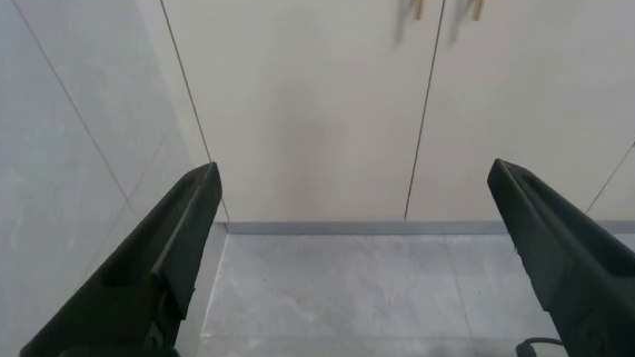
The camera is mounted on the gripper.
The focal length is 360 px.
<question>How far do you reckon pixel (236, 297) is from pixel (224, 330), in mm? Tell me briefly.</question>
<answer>Roughly 79 millimeters.</answer>
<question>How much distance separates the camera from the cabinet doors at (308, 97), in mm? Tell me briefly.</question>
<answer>Looks like 630 millimeters.</answer>
